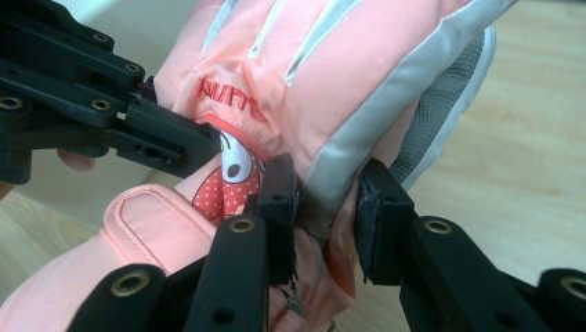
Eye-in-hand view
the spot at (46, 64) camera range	11 cm
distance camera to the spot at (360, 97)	8 cm
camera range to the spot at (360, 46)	8 cm
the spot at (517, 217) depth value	22 cm
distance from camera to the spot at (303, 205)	10 cm
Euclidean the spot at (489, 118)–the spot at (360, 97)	26 cm
